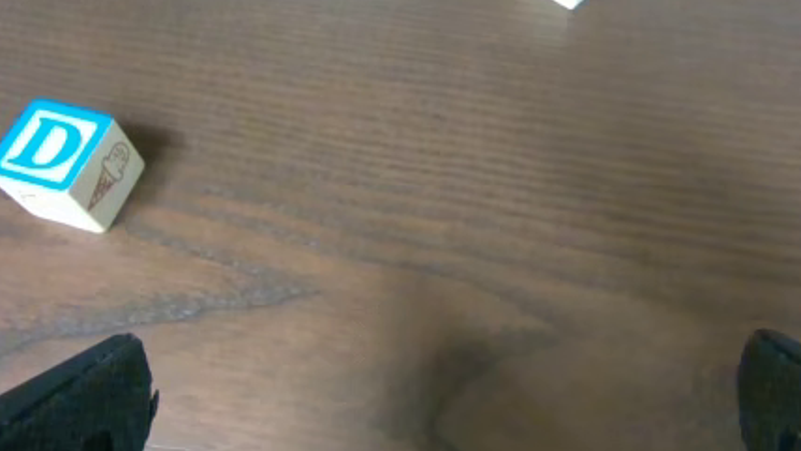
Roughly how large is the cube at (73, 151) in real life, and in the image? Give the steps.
Physical span ~ 4.1 cm
Edges: (35, 215), (97, 112)
Apparent span = sqrt((97 - 35)**2 + (215 - 112)**2) = 120 px
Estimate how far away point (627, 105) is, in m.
0.250
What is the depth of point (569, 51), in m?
0.263
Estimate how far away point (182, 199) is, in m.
0.218
